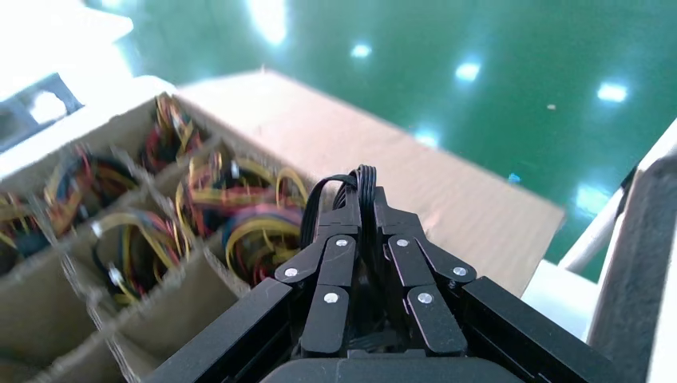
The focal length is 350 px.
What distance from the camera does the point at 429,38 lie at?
229.6 centimetres
